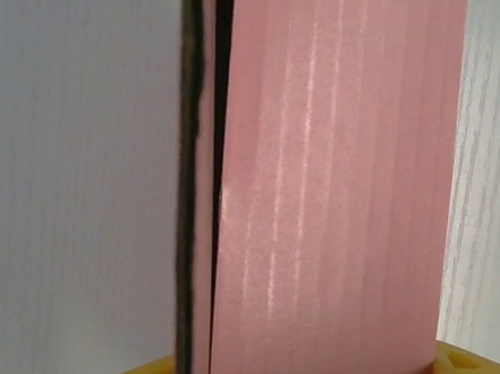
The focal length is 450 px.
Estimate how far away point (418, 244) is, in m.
0.071
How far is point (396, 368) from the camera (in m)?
0.071
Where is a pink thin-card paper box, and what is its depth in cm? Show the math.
Location: (335, 193)
Edge pixels: (221, 196), (448, 211)
Size in pixels = √((448 - 221)² + (211 - 196)²) = 227 px
Physical size ≈ 3.6 cm
Distance = focal length · physical size / size in pixels = 450 · 3.6 / 227 = 7.1 cm
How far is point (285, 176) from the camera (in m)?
0.065
